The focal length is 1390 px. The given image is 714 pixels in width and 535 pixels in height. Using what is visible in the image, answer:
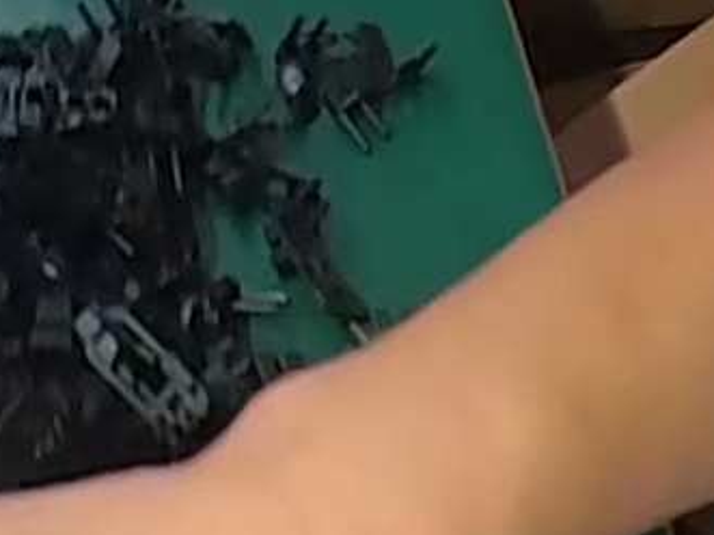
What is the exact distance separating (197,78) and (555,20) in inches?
29.05

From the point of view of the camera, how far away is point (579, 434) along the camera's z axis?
28.5 cm

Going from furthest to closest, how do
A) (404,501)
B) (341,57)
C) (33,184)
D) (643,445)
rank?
(341,57), (33,184), (643,445), (404,501)

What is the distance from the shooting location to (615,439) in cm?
29.6

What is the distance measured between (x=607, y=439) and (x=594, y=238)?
6.1cm

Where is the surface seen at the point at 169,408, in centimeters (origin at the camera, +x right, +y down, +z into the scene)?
(-5.1, 3.8, 37.5)

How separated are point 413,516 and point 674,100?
2.226 ft

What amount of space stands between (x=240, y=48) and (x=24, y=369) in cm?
16.0

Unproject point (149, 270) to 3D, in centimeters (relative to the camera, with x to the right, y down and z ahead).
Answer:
(-6.1, 0.1, 41.0)

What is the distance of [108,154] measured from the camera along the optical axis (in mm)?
414

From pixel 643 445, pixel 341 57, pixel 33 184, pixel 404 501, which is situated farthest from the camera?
pixel 341 57

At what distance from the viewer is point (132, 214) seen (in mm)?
415

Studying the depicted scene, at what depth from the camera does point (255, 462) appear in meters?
0.278

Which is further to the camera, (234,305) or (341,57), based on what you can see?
(341,57)

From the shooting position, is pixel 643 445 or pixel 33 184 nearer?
pixel 643 445

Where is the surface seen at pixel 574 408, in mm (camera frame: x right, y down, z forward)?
(44, 28, 286)

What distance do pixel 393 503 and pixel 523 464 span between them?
0.028 metres

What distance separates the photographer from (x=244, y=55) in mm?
486

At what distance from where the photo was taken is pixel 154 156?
1.395 feet

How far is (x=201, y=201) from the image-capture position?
0.436 metres

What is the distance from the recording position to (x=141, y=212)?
0.416 m

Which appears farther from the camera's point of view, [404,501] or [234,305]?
[234,305]

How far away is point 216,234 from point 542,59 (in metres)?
0.811
